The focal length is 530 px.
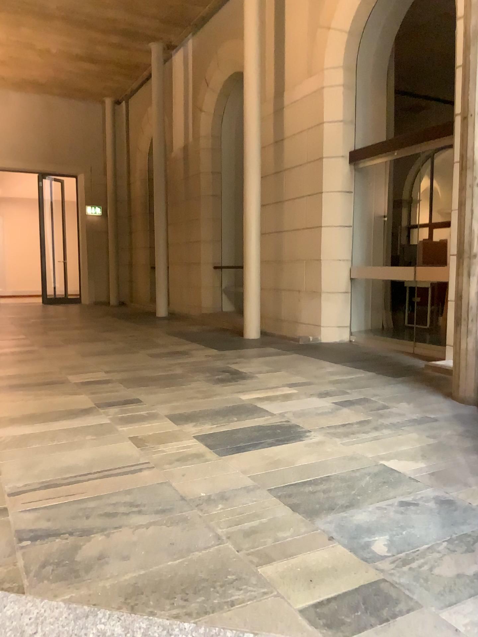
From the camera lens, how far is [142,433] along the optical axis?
2.79m

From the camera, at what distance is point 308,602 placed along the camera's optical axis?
1378 millimetres

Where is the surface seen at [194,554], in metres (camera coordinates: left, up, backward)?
(0.13, -0.74, -1.62)

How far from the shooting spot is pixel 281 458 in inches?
96.0

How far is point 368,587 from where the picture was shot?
4.72 feet

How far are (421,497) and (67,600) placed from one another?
129 cm

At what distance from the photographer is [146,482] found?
2.15 metres

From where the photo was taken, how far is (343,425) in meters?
2.91

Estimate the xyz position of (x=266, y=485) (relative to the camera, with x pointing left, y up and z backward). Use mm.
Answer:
(-114, -697, -2133)

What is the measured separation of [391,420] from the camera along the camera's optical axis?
117 inches

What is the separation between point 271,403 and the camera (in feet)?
11.2

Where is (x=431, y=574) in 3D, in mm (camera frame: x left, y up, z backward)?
(-546, -746, -1505)

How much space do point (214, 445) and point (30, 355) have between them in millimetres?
2925

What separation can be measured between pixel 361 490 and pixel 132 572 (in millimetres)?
959

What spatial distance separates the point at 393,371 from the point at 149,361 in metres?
2.10

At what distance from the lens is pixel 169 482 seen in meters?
2.16

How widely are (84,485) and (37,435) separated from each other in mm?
739
